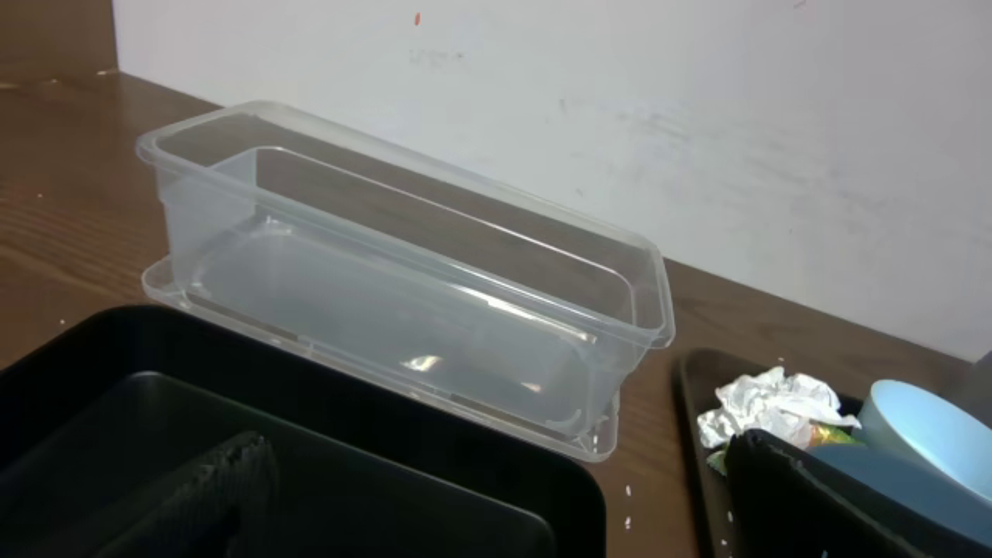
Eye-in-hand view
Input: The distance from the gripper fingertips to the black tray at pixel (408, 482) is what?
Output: about 196mm
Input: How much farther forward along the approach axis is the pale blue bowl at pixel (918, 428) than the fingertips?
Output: about 226mm
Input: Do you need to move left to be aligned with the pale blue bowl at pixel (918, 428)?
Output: no
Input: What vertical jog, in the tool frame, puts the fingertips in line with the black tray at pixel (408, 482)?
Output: down by 144mm
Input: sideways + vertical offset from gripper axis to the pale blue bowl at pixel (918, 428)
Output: right by 325mm / down by 200mm
